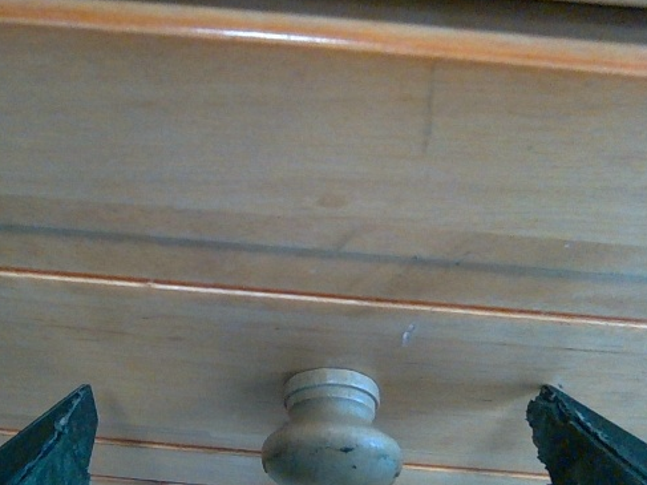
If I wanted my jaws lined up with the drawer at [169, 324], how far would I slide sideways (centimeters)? left 2.3
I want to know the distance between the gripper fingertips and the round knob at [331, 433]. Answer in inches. 0.6
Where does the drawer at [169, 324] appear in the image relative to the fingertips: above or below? above
